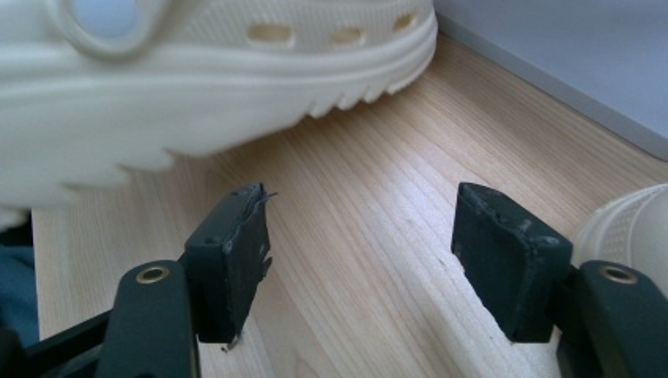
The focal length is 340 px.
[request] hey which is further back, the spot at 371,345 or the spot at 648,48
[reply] The spot at 648,48
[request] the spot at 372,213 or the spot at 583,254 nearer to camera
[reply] The spot at 583,254
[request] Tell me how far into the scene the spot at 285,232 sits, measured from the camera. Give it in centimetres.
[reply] 18.8 cm
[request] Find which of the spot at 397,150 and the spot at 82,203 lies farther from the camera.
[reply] The spot at 82,203
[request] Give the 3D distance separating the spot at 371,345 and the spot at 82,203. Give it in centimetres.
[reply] 21.6 cm
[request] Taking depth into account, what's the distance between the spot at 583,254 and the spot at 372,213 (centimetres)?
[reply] 9.3 cm
